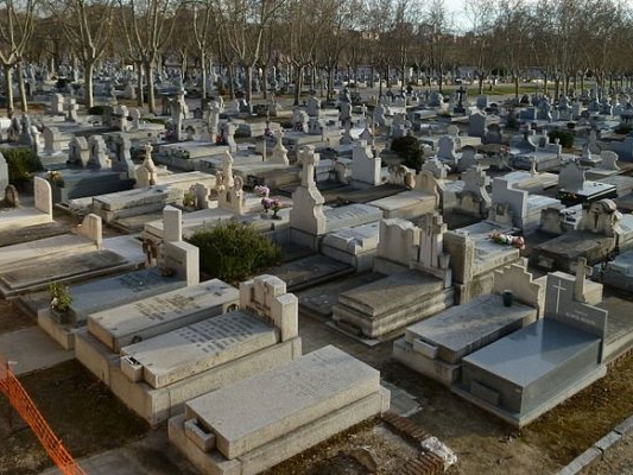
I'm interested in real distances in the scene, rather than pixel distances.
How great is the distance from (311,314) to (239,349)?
2.78 meters

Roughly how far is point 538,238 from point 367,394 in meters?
8.87

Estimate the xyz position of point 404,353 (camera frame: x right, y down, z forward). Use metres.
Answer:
(1.18, 1.55, 9.20)

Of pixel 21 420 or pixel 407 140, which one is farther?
pixel 407 140

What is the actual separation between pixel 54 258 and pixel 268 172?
8.66m

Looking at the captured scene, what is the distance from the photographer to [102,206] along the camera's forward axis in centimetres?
1632

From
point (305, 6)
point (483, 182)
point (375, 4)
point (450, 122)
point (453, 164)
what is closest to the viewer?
point (483, 182)

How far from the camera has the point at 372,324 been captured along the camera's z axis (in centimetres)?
1000

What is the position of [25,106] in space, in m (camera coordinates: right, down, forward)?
(-14.72, -6.65, 35.53)

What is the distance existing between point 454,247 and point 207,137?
15.9 m

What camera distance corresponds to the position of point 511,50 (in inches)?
2048

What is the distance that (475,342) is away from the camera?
883 cm

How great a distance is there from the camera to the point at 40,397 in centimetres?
836

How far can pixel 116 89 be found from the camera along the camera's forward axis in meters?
52.9

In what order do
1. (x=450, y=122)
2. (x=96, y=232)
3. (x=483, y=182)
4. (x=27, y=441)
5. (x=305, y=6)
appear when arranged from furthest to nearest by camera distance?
(x=305, y=6) → (x=450, y=122) → (x=483, y=182) → (x=96, y=232) → (x=27, y=441)

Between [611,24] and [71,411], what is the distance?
55885 millimetres

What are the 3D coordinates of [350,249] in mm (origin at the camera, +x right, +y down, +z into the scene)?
(651, 235, 12953)

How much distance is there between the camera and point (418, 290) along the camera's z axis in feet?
35.3

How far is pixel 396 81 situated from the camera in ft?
244

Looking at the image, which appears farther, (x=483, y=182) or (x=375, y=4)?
(x=375, y=4)

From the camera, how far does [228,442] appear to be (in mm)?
6514

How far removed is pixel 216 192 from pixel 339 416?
10231mm

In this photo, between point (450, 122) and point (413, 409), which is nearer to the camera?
point (413, 409)
